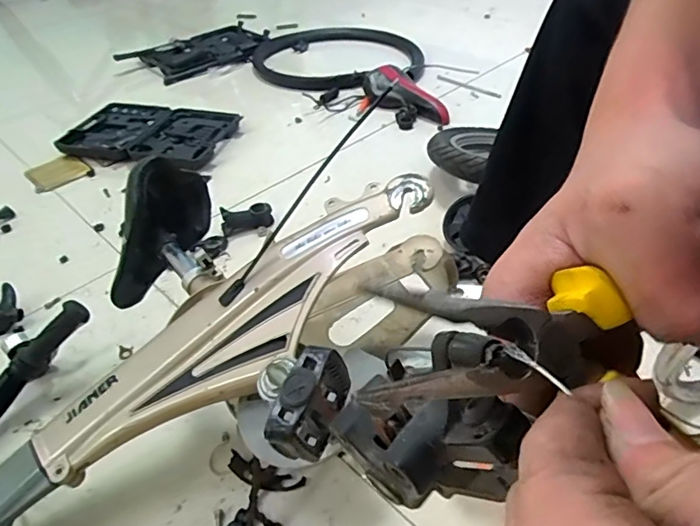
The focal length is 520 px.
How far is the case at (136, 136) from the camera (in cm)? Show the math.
Edges: (55, 146), (241, 116)
Actual size: about 46.0 cm
Apparent size = sqrt((241 - 55)^2 + (146 - 116)^2) = 188 px
Depth = focal length * actual size / apparent size = 520 * 46.0 / 188 = 127.2 cm
